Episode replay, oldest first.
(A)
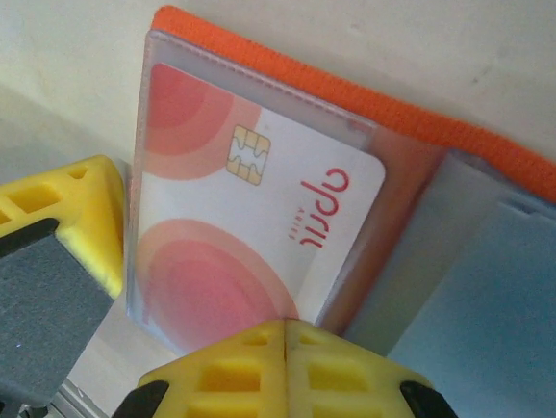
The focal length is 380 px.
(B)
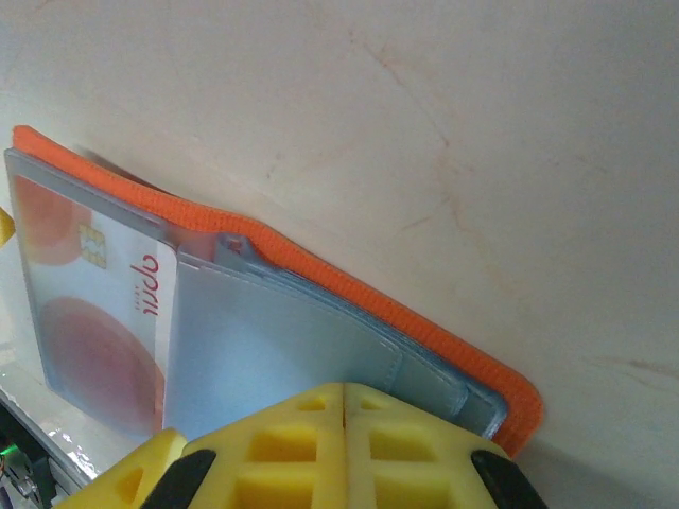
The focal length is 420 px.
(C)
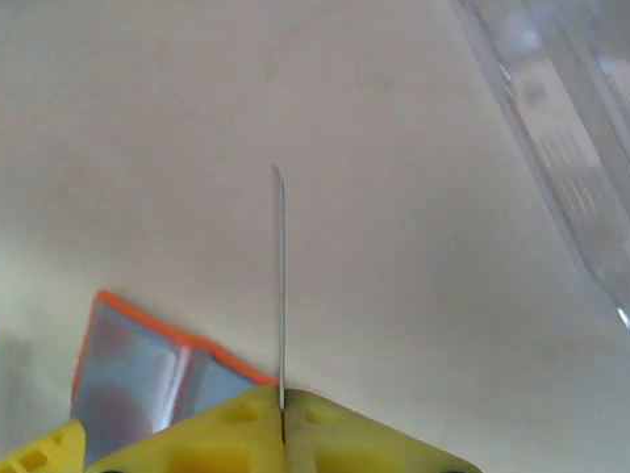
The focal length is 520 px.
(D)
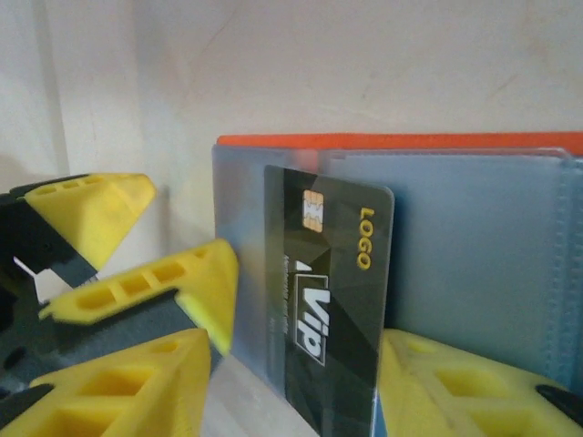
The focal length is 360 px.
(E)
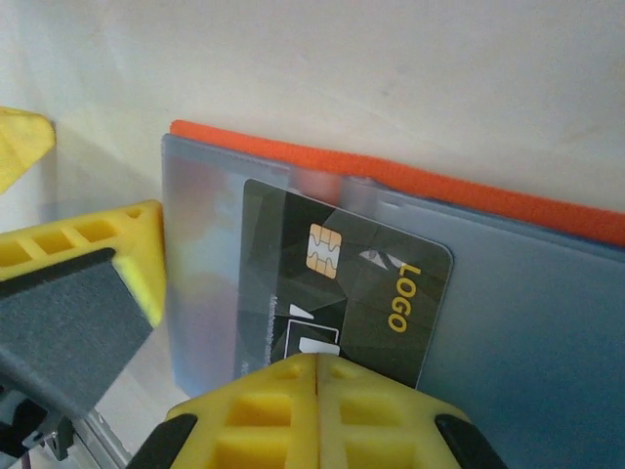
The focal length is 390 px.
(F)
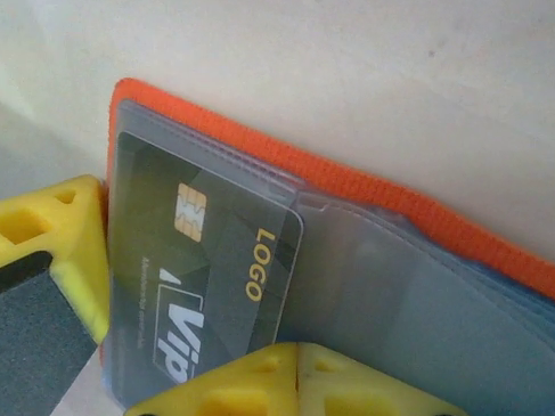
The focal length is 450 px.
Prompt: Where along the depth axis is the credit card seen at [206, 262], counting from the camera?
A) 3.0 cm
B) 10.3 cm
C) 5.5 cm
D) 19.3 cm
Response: B

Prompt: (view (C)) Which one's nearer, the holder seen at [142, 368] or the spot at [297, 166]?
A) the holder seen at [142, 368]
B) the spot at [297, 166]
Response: B

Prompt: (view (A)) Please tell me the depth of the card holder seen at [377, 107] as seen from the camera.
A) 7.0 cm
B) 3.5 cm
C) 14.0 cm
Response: A

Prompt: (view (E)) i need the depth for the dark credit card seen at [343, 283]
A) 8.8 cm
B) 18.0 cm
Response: A

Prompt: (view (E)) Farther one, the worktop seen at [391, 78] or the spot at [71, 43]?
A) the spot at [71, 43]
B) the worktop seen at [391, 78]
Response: A

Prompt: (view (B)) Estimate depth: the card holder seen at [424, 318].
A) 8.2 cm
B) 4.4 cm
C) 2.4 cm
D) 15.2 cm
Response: A

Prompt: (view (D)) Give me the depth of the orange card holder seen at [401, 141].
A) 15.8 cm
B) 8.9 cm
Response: B

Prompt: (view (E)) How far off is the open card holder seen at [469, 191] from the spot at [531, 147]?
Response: 1.3 cm

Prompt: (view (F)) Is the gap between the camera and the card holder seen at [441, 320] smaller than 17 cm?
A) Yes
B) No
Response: A

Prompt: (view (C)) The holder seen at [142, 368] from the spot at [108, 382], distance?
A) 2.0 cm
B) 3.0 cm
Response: B

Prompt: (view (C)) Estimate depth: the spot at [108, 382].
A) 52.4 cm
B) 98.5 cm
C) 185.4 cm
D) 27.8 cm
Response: D

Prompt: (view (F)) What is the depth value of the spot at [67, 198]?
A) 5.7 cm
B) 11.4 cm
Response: B

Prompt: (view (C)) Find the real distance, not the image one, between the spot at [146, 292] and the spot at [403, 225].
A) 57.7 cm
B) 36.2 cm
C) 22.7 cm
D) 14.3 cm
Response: D

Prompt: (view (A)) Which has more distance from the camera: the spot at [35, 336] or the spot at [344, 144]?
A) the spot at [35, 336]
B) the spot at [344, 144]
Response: A

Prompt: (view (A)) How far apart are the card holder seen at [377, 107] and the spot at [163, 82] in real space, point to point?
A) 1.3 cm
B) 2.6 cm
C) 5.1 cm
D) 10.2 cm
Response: C

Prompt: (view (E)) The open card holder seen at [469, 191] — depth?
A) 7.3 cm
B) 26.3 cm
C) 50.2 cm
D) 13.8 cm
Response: A

